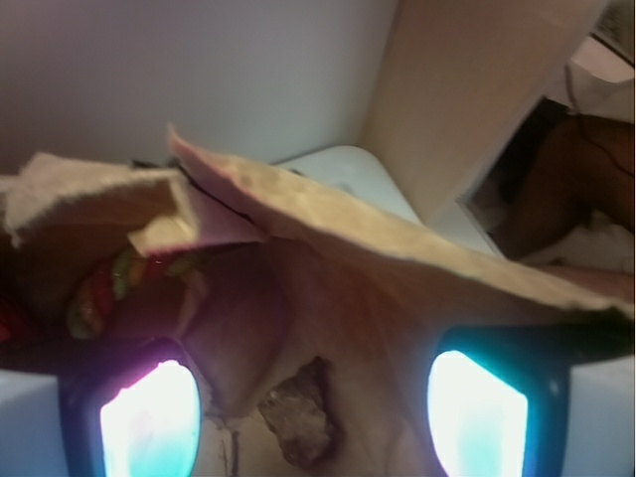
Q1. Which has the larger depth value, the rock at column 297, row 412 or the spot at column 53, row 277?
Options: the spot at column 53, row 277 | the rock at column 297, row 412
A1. the spot at column 53, row 277

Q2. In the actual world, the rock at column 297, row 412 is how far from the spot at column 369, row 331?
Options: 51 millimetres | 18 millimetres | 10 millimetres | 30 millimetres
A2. 51 millimetres

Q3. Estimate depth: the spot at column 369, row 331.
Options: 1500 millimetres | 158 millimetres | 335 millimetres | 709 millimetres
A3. 158 millimetres

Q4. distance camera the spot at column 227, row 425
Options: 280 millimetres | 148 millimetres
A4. 148 millimetres

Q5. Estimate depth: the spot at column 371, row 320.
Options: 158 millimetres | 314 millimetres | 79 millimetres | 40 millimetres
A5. 158 millimetres

